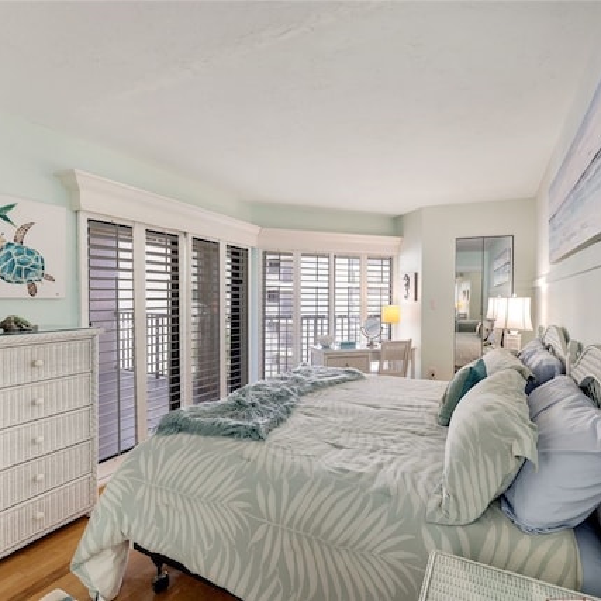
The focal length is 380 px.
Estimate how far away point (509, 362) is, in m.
1.992
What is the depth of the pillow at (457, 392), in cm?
192.6
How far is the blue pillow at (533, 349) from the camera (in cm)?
253.9
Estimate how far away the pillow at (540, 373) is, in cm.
202.0
